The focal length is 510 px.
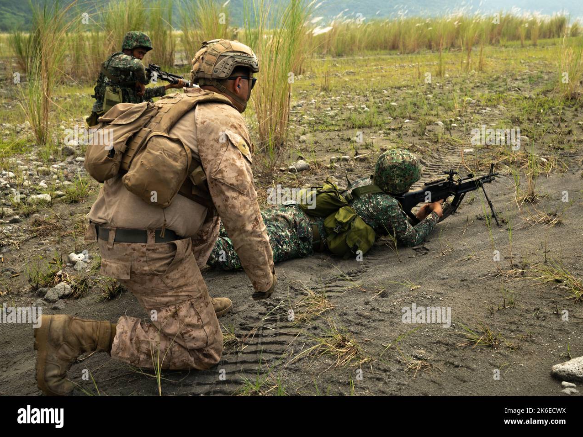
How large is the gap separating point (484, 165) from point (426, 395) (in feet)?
10.3

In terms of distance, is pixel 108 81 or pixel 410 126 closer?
pixel 108 81

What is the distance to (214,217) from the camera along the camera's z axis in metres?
2.61

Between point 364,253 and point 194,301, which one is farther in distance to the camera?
point 364,253

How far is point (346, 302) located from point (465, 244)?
105 centimetres

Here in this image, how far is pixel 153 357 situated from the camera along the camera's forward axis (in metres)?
2.21

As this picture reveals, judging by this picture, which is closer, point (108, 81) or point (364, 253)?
point (364, 253)

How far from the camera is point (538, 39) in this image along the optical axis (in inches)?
611

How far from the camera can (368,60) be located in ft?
40.0

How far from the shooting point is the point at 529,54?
11.9 m

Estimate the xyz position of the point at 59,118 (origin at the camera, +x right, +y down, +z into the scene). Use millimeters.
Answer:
(-3145, -1354, 6855)

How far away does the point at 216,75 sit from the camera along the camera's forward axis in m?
2.35

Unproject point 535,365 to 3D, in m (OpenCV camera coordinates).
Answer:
(1.03, 0.62, 2.14)

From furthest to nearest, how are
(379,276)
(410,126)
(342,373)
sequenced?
(410,126)
(379,276)
(342,373)

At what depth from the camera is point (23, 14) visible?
29.1 meters

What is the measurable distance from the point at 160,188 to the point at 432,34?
13.1 m

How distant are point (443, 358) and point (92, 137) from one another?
71.5 inches

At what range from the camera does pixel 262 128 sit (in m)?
4.83

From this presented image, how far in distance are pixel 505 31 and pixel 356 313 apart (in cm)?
1494

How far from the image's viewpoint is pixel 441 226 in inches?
149

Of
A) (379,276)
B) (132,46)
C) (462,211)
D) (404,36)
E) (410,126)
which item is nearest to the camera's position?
(379,276)

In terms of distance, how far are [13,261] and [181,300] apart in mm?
1940

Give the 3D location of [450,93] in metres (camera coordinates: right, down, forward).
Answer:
(2.36, -1.85, 7.52)
